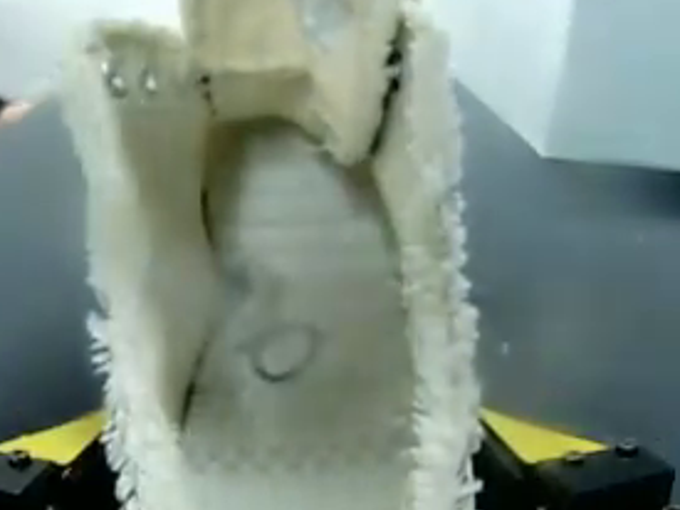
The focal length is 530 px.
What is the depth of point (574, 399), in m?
0.147
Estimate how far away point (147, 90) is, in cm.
13.6
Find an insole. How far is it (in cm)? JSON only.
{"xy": [302, 404], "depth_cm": 13.0}
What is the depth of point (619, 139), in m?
0.323
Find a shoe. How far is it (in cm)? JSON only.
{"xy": [285, 328], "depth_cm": 15.0}
